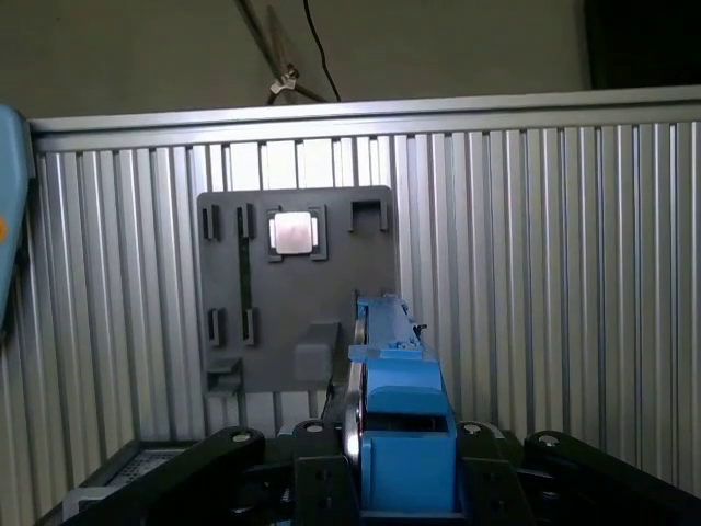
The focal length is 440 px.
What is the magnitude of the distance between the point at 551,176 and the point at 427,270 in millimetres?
165

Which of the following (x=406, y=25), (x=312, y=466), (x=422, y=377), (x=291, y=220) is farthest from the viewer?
(x=406, y=25)

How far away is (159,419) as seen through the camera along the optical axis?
0.47m

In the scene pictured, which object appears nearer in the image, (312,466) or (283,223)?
(312,466)

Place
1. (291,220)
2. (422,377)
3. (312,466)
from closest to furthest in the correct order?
(312,466) → (422,377) → (291,220)

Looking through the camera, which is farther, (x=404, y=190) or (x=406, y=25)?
(x=406, y=25)

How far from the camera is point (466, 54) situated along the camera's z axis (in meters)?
1.25

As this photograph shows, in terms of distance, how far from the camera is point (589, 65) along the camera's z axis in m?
1.24

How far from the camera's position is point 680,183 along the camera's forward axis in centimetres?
45.8

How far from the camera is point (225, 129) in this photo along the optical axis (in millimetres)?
462

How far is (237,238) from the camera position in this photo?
1.481 ft

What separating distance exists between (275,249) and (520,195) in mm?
264

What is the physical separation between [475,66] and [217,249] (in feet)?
3.61

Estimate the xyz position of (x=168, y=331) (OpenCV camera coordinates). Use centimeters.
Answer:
(-19.6, 6.7, 46.7)

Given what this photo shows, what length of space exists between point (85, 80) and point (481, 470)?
5.103ft

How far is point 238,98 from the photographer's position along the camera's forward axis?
4.144 ft

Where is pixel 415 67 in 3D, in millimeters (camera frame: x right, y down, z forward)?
(191, -585, 1251)

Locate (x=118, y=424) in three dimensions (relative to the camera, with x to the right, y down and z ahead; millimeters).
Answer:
(-252, 170, 470)

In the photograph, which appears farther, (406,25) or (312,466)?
(406,25)

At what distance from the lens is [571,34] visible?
1248 millimetres

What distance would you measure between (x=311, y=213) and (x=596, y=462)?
1.221ft

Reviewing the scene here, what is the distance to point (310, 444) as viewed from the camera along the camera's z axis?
0.10m

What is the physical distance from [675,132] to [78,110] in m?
1.45
